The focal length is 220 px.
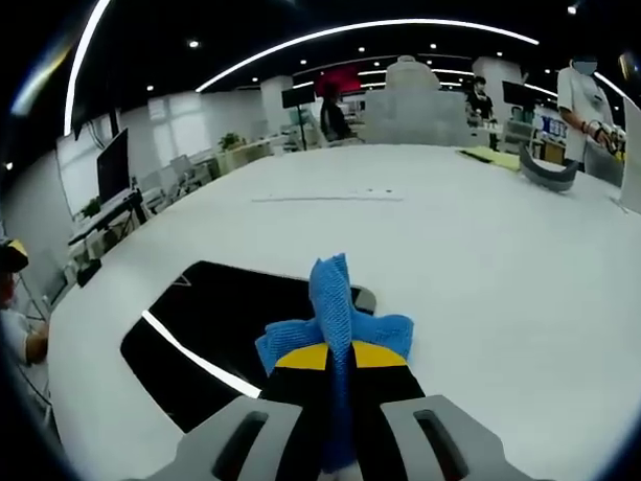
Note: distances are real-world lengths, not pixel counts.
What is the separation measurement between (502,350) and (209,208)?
1.830 ft

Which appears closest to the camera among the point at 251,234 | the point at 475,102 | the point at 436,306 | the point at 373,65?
the point at 436,306

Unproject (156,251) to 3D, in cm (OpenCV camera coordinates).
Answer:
(-31.2, 1.8, 33.4)

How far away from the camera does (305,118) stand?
3.529 meters

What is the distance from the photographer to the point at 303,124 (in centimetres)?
358.7

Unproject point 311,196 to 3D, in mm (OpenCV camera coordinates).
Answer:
(-17, -80, 394)

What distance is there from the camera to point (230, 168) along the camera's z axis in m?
3.521

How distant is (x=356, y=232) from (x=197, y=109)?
5758 millimetres

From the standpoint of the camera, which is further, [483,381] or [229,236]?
[229,236]

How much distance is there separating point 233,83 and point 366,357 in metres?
6.663

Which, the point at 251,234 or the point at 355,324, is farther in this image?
the point at 251,234

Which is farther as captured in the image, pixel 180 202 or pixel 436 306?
pixel 180 202

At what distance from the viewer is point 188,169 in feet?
11.512

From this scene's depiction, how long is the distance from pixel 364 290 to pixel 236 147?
13.957 ft

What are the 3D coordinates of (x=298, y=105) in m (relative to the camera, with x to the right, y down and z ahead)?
(-0.405, -2.363, 3.322)

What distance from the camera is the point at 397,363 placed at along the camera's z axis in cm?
7.7

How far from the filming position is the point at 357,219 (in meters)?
0.283

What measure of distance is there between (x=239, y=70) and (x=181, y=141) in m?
2.266

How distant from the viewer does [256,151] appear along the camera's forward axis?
12.530 ft

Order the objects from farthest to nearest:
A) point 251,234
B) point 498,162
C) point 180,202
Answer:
1. point 180,202
2. point 498,162
3. point 251,234

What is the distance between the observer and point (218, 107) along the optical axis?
445.3cm

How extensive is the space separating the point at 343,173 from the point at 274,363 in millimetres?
453

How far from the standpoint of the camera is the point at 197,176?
3683mm
